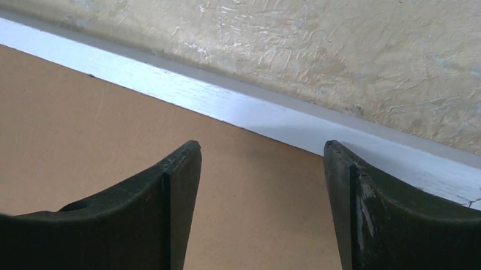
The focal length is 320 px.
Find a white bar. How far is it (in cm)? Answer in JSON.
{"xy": [457, 175], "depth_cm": 14.4}
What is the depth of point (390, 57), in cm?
15.9
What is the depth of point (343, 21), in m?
0.16
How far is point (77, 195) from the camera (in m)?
0.25
